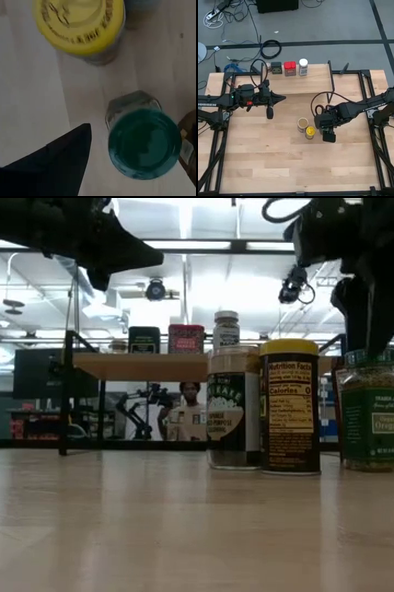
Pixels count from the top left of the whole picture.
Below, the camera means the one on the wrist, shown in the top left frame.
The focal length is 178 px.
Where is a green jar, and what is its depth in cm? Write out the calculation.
Pixel: (144, 142)
Edges: (108, 138), (179, 131)
Size in pixels = sqrt((179 - 108)^2 + (138 - 131)^2) = 71 px
Physical size ≈ 4.2 cm
Distance from the camera = focal length * physical size / size in pixels = 178 * 4.2 / 71 = 10.5 cm
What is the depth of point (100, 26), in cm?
9.3
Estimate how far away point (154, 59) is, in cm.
20.4
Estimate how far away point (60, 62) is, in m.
0.198
